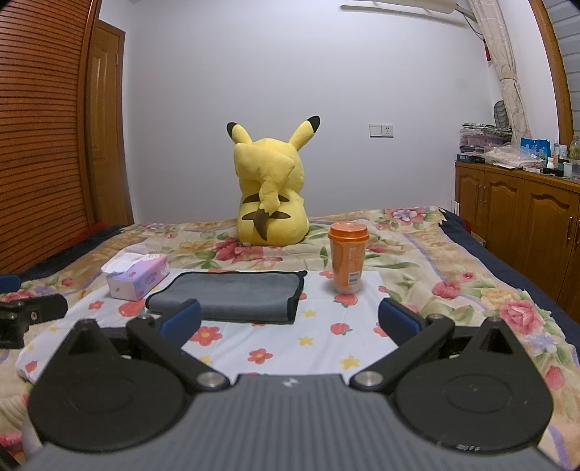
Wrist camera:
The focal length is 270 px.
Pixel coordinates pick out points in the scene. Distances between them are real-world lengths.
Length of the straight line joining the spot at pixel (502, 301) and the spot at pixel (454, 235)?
46.2cm
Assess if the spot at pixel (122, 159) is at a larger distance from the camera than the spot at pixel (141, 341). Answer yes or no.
yes
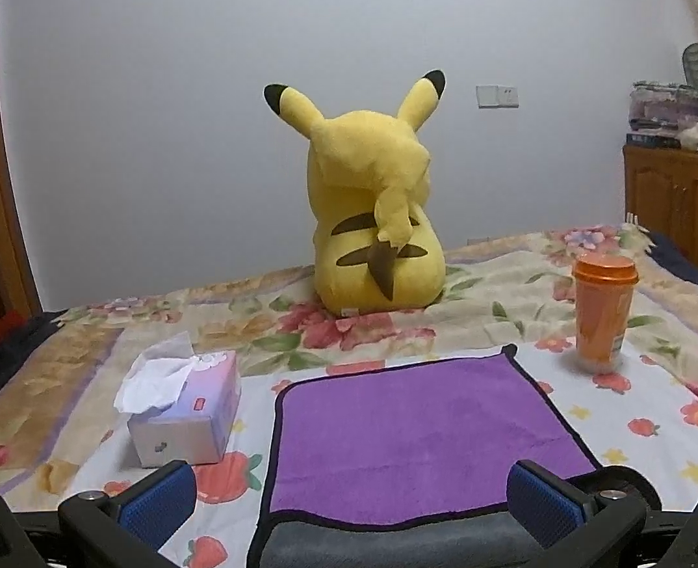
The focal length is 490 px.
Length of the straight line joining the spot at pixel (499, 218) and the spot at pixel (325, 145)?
128.9cm
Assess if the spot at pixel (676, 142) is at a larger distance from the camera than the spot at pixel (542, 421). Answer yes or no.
yes
